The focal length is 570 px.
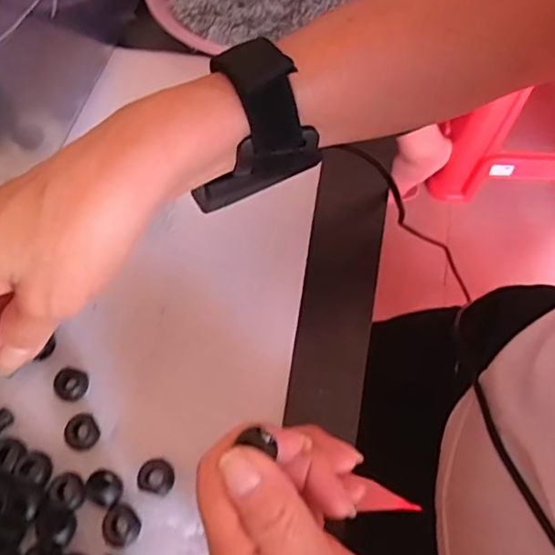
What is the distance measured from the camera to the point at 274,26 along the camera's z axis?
1.373 feet

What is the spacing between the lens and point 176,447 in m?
0.30

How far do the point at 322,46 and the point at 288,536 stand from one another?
0.19m

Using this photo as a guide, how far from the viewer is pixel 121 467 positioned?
0.30 meters

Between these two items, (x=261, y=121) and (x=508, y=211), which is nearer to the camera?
(x=261, y=121)

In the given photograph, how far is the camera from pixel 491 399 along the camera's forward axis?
397 mm

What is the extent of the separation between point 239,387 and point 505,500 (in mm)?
171

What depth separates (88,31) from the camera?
0.41 meters

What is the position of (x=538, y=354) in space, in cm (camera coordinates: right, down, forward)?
(17.2, 4.7, 39.0)

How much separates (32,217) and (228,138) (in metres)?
0.08

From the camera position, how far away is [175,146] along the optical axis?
21.2 centimetres

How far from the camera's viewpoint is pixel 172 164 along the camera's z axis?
0.21m

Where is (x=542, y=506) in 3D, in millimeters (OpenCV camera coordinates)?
(146, 122, 340)

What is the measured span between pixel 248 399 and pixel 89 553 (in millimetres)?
100

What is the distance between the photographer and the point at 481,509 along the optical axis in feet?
1.19

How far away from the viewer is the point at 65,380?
1.016 ft

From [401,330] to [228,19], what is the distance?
361 mm

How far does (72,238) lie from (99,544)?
0.15 meters

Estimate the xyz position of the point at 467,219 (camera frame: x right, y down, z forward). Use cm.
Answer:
(42.9, -13.9, 128.7)
